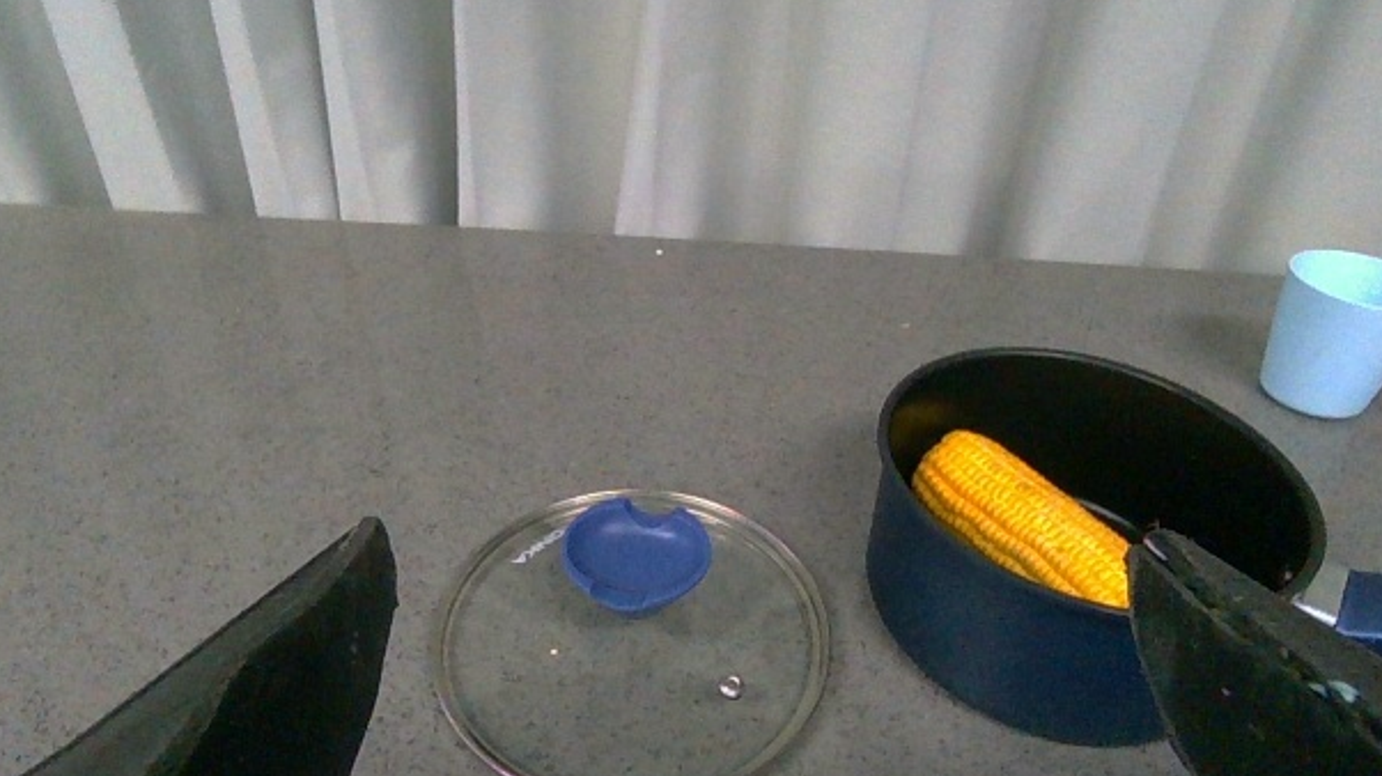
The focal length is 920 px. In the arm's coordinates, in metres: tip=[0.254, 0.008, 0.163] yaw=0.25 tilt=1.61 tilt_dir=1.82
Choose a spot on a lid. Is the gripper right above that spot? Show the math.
Lid: pixel (630, 650)
Spot straight below the gripper: below the picture
Gap right in the picture ≈ -0.019 m
Gap up in the picture ≈ 0.208 m
Picture right, in the arm's axes = (cos(yaw), sin(yaw)) = (cos(0.25), sin(0.25)) = (0.969, 0.247)
Picture up, in the arm's axes = (-sin(yaw), cos(yaw)) = (-0.247, 0.969)
Move = gap right * picture right + gap up * picture up = -0.019 * (0.969, 0.247) + 0.208 * (-0.247, 0.969) = (-0.070, 0.197) m
New position = tip + move = (0.254, 0.008) + (-0.070, 0.197) = (0.184, 0.205) m
Distance to move = sqrt((-0.070)^2 + 0.197^2) = 0.209 m
Lined up (within 0.02 m)? 0.209 >= 0.02, so no
